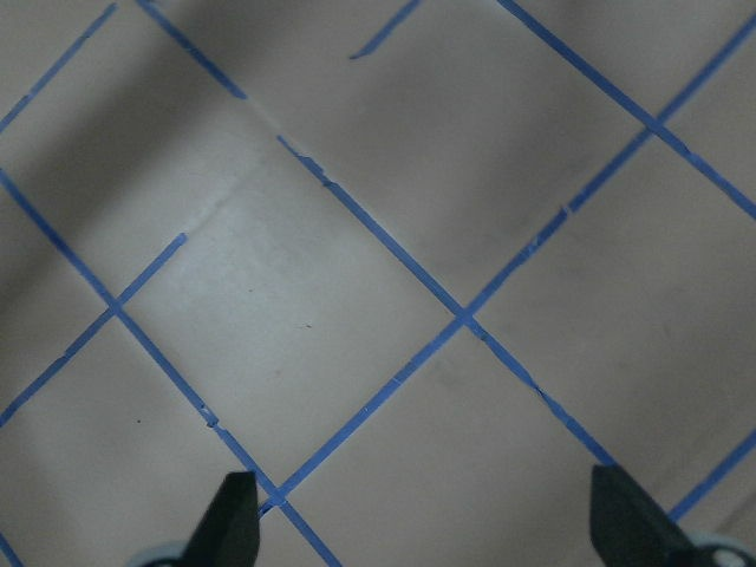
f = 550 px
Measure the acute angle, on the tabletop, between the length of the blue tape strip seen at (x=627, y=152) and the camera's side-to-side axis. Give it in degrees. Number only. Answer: 45
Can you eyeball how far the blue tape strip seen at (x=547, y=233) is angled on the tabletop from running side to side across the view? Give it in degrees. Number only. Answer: 45
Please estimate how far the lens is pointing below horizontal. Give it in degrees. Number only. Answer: 80
